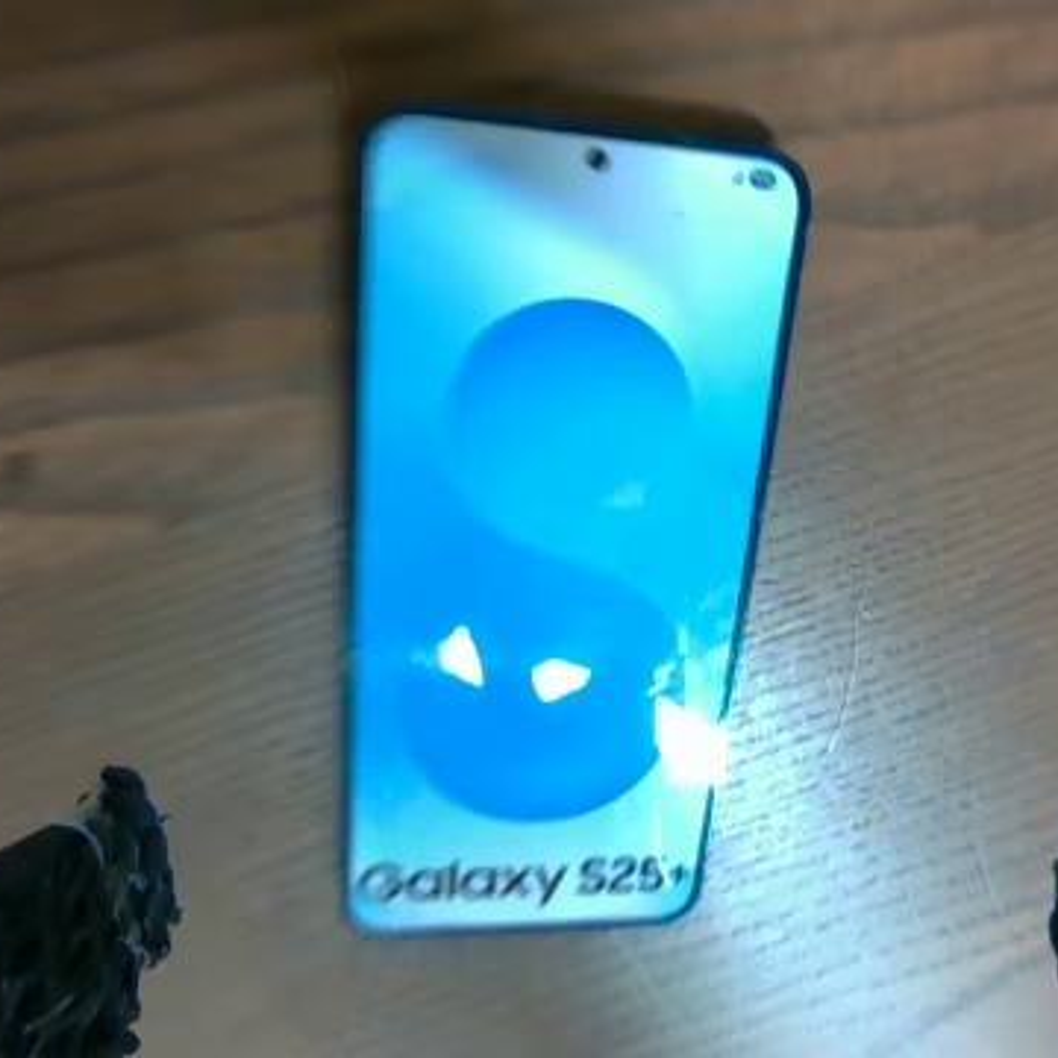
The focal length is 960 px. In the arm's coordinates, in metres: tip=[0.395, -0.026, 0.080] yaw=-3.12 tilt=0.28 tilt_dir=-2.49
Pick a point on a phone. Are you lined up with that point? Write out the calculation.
Phone: pixel (571, 515)
Spot straight below the gripper: (514, 583)
Offset right in the picture: about 0.010 m
Offset up in the picture: about 0.013 m
Picture right, in the arm's axes = (cos(yaw), sin(yaw)) = (cos(-3.12), sin(-3.12)) = (-1.000, -0.022)
Picture up, in the arm's axes = (-sin(yaw), cos(yaw)) = (0.022, -1.000)
Move = offset right * picture right + offset up * picture up = 0.010 * (-1.000, -0.022) + 0.013 * (0.022, -1.000) = (-0.010, -0.013) m
Goal = tip + move = (0.395, -0.026) + (-0.010, -0.013) = (0.385, -0.039) m
Length of the move = sqrt((-0.010)^2 + (-0.013)^2) = 0.016 m
Lined up (within 0.02 m)? 0.016 < 0.02, so yes
